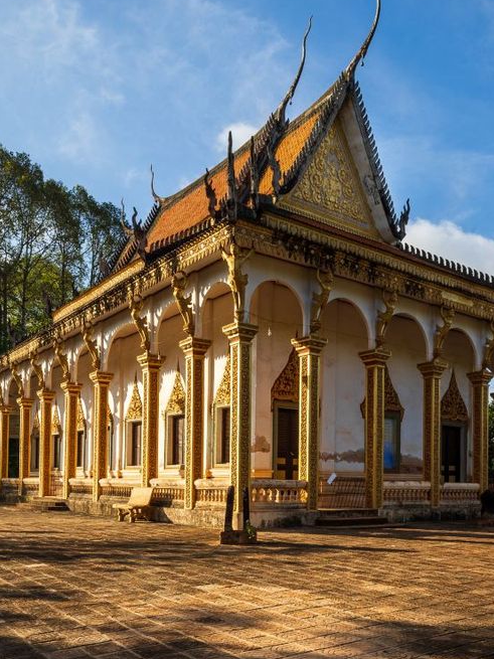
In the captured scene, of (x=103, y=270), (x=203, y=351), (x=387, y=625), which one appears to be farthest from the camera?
(x=103, y=270)

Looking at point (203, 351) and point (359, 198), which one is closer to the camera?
point (203, 351)

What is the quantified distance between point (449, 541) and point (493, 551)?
1343 mm

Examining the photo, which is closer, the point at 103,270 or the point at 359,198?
the point at 359,198

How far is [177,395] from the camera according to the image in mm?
18016

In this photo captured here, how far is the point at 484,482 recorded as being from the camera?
57.3ft

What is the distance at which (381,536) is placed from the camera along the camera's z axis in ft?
38.3

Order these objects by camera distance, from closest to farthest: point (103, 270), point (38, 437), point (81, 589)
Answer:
point (81, 589), point (103, 270), point (38, 437)

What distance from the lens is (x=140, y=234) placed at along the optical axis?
55.8 ft

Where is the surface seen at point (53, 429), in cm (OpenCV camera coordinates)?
(-702, 362, 2616)

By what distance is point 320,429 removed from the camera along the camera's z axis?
16.4 metres

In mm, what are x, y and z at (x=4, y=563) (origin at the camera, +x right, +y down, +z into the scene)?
(-2811, 2720, 8354)

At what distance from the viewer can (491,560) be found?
8727 mm

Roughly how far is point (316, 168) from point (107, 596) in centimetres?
1318

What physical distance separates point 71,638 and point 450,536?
340 inches

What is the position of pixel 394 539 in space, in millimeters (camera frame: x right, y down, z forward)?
(2353, 3343, 11235)

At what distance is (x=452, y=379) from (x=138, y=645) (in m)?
16.5

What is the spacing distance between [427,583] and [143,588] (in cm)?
275

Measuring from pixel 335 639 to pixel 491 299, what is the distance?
48.9 feet

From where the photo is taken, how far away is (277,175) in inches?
566

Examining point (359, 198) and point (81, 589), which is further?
point (359, 198)

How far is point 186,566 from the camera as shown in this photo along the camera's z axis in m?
7.98

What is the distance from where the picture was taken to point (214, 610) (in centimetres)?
560
